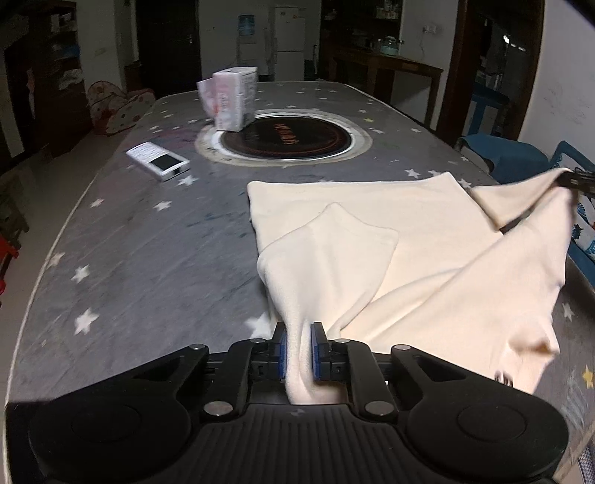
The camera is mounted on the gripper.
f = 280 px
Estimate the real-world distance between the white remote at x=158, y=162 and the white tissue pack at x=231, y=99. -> 0.185 meters
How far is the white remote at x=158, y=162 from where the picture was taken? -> 0.346 meters
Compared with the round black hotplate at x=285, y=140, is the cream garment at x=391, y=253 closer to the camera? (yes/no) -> Yes
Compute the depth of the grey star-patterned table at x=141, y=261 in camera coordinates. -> 0.230 meters
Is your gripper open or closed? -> My gripper is nearly closed, with its fingertips pinching the fabric.
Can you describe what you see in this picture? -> A black gripper is at the edge of a cream piece of fabric on a grey table with a star pattern, with a white device, a tissue pack and a round black panel further back in a room.
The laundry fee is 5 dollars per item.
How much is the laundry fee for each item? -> 5 dollars
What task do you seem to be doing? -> Folding a piece of cloth
